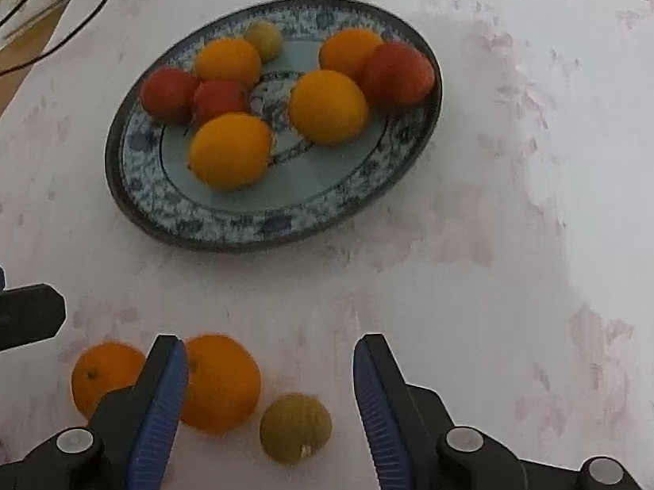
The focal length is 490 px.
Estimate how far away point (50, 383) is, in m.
0.21
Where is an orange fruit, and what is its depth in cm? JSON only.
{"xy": [225, 382], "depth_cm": 15.6}
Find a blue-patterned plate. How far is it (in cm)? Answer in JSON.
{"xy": [309, 189], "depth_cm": 21.7}
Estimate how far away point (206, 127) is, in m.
0.22
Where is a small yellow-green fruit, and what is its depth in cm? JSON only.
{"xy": [296, 425], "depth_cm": 15.0}
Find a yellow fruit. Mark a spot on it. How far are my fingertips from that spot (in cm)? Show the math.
Where the fingertips would meet: at (279, 356), depth ~ 12.9 cm
Yellow fruit: at (327, 110), depth ~ 20.6 cm
Forward = object depth - fingertip depth = 20.6 - 12.9 = 7.7 cm
Right of the fingertips ~ 2.1 cm
Down from the fingertips ~ -8.4 cm
Distance = sqrt(forward**2 + right**2 + down**2) = sqrt(7.7**2 + 2.1**2 + (-8.4)**2) = 11.6 cm
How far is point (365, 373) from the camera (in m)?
0.11
